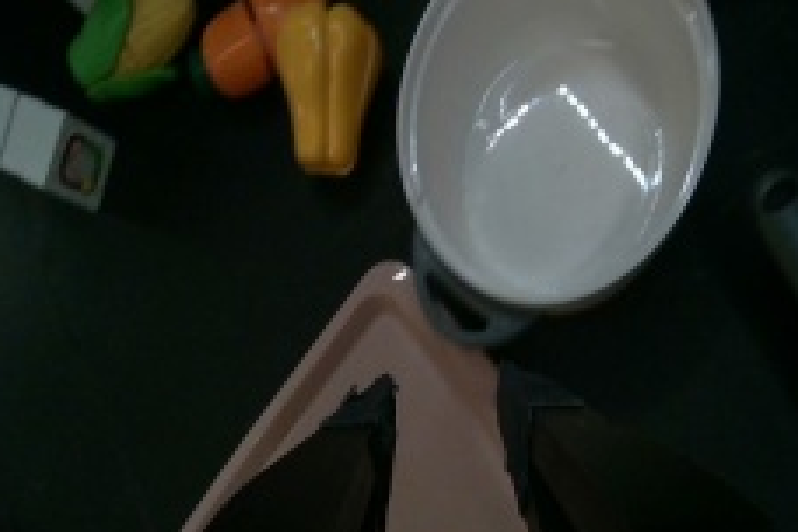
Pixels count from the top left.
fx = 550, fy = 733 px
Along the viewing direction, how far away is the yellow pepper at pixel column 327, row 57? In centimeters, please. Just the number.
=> 28.8
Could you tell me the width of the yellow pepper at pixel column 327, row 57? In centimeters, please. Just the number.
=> 4.8
